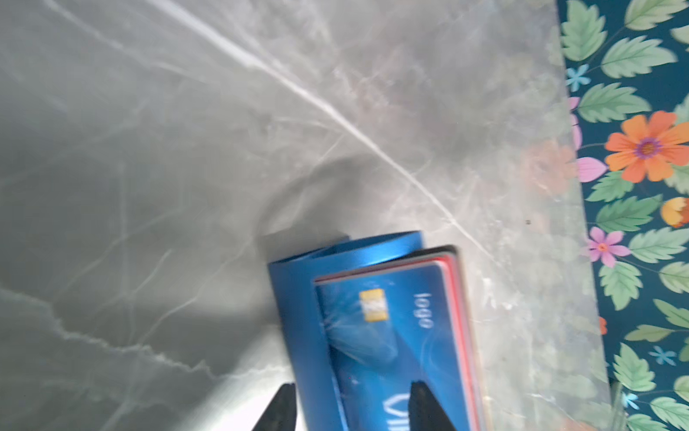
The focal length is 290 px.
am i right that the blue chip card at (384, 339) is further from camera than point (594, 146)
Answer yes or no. No
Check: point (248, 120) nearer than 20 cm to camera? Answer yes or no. Yes
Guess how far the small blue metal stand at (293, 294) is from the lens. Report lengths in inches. That's 4.3 in.
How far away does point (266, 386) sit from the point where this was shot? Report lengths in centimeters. About 11.2 cm from the camera.
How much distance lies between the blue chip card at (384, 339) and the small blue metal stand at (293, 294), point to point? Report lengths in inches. Approximately 1.5 in.
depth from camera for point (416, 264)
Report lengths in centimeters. Its depth is about 9.4 cm.
